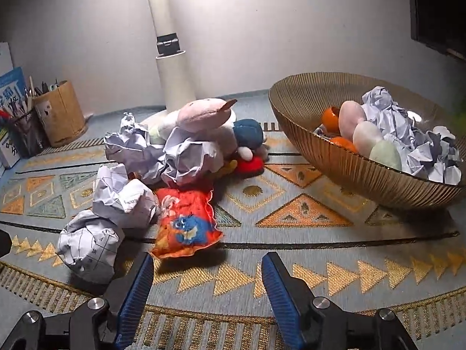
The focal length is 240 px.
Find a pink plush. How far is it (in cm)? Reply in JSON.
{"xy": [201, 114], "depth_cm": 19.1}
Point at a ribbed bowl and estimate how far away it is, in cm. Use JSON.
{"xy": [301, 97], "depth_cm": 28.2}
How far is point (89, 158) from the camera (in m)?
0.343
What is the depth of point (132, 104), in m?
0.435
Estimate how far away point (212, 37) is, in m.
0.325
